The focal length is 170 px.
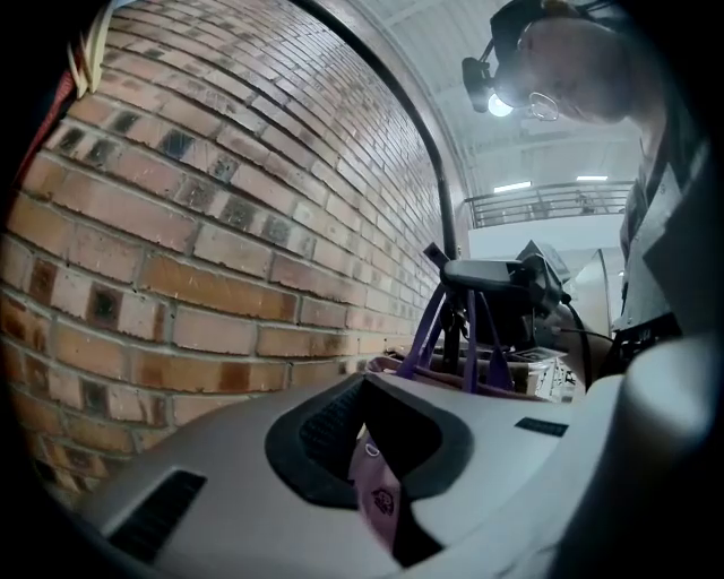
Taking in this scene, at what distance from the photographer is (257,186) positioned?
0.238 meters

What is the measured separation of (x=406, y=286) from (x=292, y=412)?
0.620m

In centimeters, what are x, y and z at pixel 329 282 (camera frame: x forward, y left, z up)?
(36.0, 7.3, 1.6)

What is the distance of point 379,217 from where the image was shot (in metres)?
0.519

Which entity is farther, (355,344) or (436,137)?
(436,137)

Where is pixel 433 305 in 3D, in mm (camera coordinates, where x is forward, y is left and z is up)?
(227, -97, -23)

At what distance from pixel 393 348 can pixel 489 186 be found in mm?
5837

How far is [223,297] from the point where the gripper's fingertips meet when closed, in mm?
233

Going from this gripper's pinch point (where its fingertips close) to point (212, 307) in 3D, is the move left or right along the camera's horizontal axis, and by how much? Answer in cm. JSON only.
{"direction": "left", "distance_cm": 21.9}

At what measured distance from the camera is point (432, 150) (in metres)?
0.303

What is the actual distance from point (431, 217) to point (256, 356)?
1112 millimetres

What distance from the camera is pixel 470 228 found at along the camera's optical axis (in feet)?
10.775

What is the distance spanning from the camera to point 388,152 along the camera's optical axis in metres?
0.603

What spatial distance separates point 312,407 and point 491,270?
8.12 inches

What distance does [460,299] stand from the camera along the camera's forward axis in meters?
0.202

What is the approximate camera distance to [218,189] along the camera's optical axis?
190mm

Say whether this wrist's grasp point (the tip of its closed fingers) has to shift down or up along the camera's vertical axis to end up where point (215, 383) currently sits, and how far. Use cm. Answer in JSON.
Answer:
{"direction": "down", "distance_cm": 8.4}

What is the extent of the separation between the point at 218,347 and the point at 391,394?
25.0cm

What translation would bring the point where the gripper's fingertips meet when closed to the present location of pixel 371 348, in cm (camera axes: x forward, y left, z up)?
(35.4, -1.3, -11.3)

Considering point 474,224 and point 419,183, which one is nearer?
point 419,183

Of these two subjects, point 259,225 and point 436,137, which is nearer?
point 259,225

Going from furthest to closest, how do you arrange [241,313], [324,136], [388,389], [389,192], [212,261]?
1. [389,192]
2. [324,136]
3. [241,313]
4. [212,261]
5. [388,389]

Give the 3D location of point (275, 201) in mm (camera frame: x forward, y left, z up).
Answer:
(265, 158, 157)

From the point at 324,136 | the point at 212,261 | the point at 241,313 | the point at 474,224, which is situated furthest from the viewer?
the point at 474,224

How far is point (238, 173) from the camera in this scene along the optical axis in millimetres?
210

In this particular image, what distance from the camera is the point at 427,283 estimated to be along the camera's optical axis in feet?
2.745

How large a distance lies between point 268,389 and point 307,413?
254 mm
